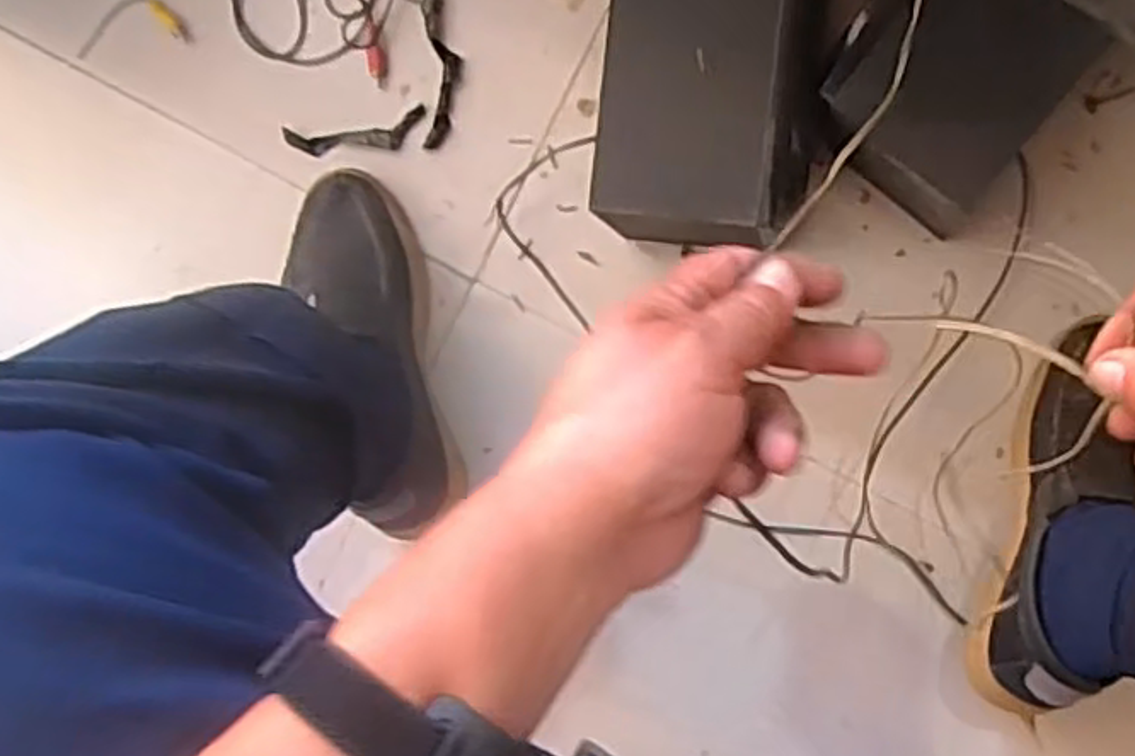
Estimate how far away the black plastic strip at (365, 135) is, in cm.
76.4
